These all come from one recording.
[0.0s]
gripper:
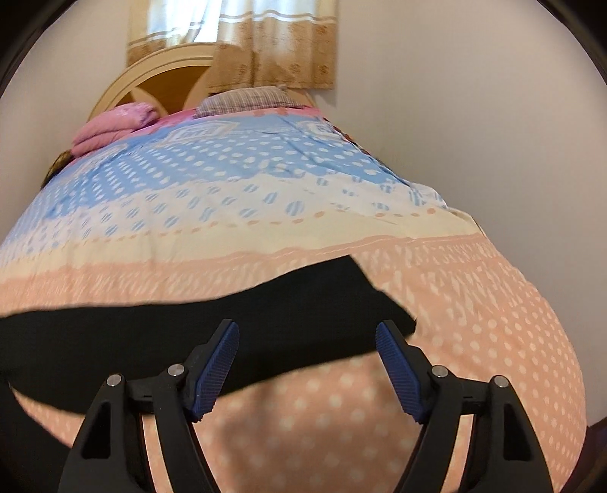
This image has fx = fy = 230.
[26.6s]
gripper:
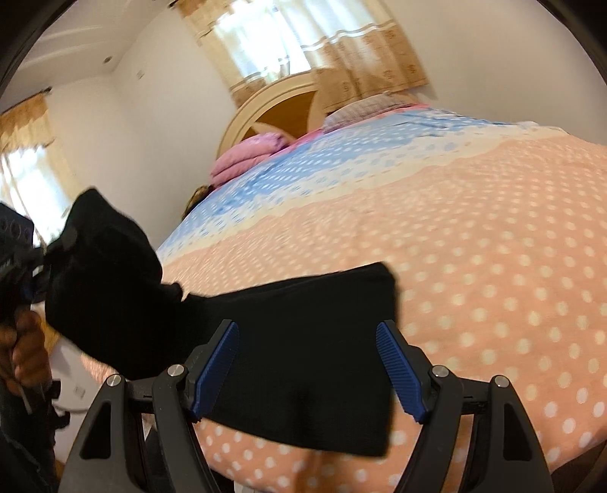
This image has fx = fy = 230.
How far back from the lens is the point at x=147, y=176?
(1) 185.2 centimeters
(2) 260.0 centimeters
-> 1
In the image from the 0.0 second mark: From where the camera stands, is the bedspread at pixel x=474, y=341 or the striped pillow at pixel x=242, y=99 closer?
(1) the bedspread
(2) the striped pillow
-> 1
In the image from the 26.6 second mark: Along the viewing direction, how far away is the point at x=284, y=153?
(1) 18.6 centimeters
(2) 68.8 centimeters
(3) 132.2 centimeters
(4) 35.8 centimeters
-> 3
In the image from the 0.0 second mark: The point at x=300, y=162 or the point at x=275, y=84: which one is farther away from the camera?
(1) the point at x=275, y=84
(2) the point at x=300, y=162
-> 1
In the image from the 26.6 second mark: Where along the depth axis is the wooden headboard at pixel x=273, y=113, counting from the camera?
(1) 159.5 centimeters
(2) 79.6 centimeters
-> 1
